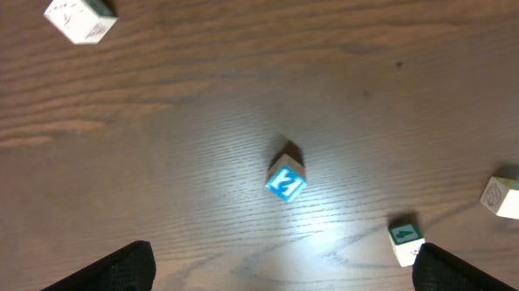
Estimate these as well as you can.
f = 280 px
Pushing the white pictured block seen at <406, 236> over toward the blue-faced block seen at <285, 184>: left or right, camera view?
Left.
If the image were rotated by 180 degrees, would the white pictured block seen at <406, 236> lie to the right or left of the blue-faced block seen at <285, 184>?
Left.
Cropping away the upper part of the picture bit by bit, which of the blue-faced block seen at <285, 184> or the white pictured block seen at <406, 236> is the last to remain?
The white pictured block.
